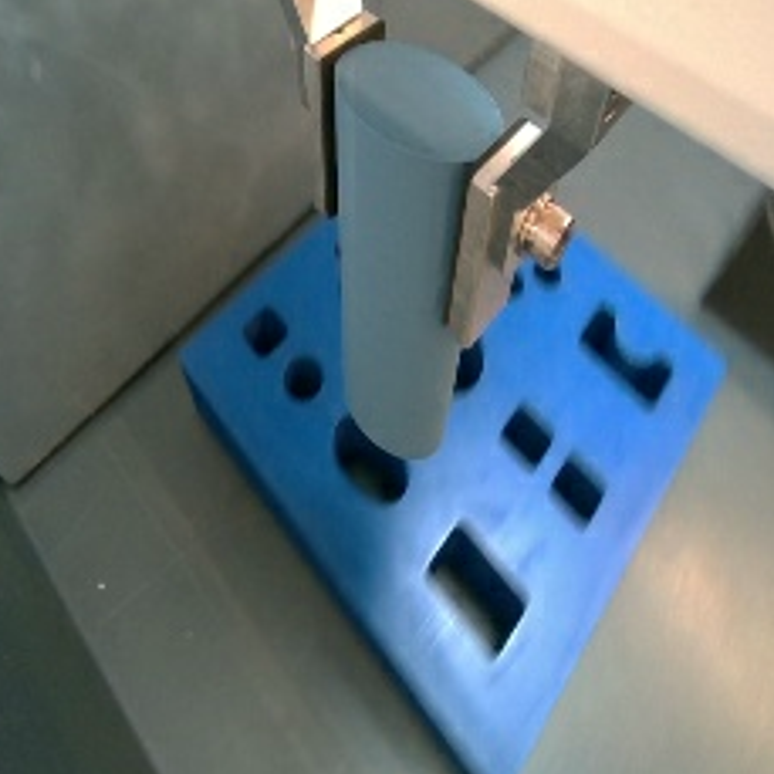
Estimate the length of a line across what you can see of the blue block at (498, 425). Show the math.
Physical size ≈ 23.4 cm
Edge pixels: (326, 579), (647, 294)
Size in the image = √((647 − 326)² + (579 − 294)²) = 429 px
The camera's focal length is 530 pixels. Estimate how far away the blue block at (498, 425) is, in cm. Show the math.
Depth = focal length × physical size ÷ size in the image = 530 × 23.4 ÷ 429 = 28.9 cm
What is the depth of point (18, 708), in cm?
21.3
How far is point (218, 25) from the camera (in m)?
0.352
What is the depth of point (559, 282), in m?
0.330
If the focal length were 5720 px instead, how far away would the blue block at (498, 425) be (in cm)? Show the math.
Depth = focal length × physical size ÷ size in the image = 5720 × 23.4 ÷ 429 = 312.0 cm
